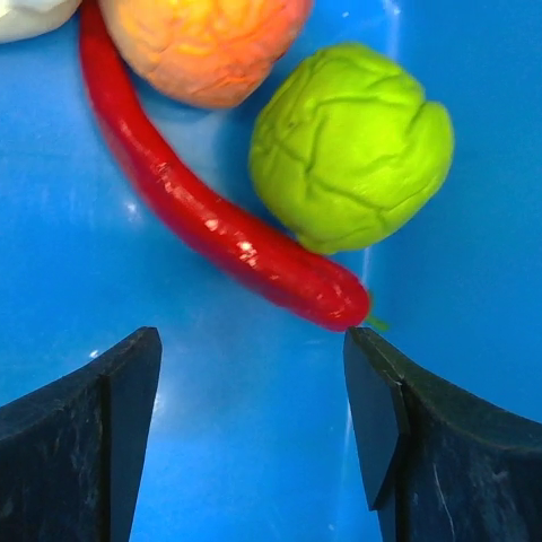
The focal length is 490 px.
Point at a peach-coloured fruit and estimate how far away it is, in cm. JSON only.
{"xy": [200, 45], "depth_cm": 13.4}
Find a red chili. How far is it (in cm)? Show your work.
Location: (294, 276)
Opposite edges: (80, 59), (335, 330)
Apparent span = √((335 − 80)² + (330 − 59)²) = 372 px
Actual span ≈ 13.5 cm
Depth = focal length × actual span ÷ apparent span = 490 × 13.5 ÷ 372 = 17.8 cm
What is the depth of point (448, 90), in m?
0.188
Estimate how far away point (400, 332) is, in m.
0.218
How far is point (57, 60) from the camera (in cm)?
16.5
